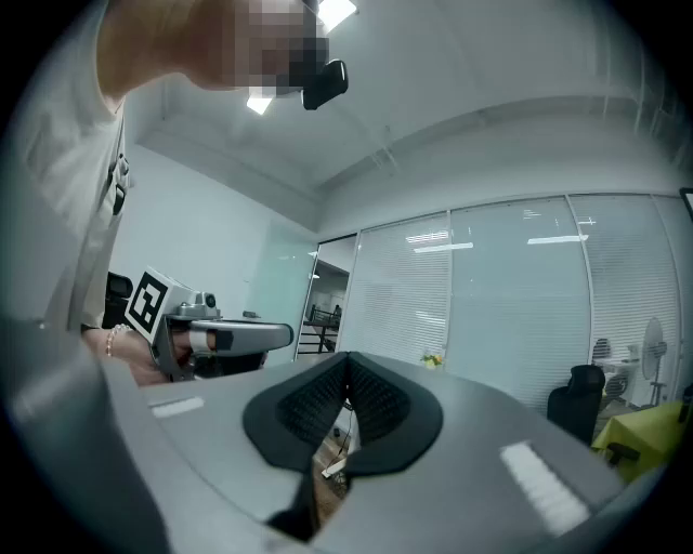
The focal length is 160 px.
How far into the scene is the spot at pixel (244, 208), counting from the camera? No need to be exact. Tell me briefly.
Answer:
About 2.0 m.
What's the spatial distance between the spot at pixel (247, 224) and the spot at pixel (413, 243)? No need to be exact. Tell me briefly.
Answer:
Best guess: 2.1 m.
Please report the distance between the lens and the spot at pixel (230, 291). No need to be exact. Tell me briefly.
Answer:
The depth is 1.8 m.
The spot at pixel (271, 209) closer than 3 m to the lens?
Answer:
Yes
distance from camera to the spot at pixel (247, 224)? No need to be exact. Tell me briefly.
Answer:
Around 2.0 m.
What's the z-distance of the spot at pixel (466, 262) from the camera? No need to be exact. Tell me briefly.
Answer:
1.2 m from the camera.
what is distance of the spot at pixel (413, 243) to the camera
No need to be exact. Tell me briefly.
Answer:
I'd estimate 1.6 m.
